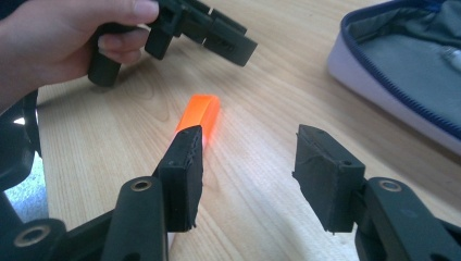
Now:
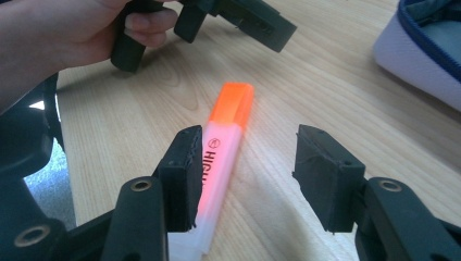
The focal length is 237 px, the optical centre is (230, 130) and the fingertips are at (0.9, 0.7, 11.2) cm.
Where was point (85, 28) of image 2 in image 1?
[59, 50]
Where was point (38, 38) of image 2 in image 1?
[15, 59]
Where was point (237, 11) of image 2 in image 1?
[199, 32]
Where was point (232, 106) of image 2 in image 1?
[198, 116]
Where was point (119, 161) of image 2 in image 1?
[93, 171]
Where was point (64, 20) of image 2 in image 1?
[40, 41]
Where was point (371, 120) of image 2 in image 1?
[323, 125]
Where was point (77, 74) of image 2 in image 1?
[57, 90]
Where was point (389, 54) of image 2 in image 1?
[339, 66]
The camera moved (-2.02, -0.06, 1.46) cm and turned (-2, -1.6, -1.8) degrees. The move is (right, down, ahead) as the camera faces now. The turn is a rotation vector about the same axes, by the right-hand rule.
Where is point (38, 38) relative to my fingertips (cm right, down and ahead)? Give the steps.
Match in image 1: (15, 59)
Lens distortion: small, but there's too little parallax to triangulate reliably
Depth by eye ~ 16.6 cm
Right of the camera ~ -13.6 cm
Down from the camera ~ -6.5 cm
Offset = (right, down, depth) - fingertips = (-13.6, -6.5, 16.6) - (0.9, 0.7, 11.2) = (-14.5, -7.2, 5.4) cm
If I closed now, would that point be between the fingertips? no
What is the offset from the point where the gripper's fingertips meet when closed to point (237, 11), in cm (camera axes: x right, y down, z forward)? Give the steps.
Match in image 1: (199, 32)
Lens distortion: small
With the camera's turn undone = (199, 32) rotated by (2, 1.6, 1.8) degrees = (209, 22)
Shift in x = 209 - 237 = -28 px
Pixels from centre = 209 - 230 = -21 px
Depth = (focal length * move right - pixels from centre * move ahead) / shift = (237 * (-2.02) - (-21) * 1.46) / (-28) = (-478.74 - (-30.66)) / (-28) = -448.08 / (-28) = 16.0 cm
Right of the camera = (x - centre x) * depth / focal length = (237 - 230) * 16.0 / 237 = 0.5 cm
Down from the camera = (y - centre y) * depth / focal length = (11 - 130) * 16.0 / 237 = -8.0 cm
Offset = (right, down, depth) - fingertips = (0.5, -8.0, 16.0) - (0.9, 0.7, 11.2) = (-0.4, -8.7, 4.8) cm
If I closed now, would that point be between the fingertips? no
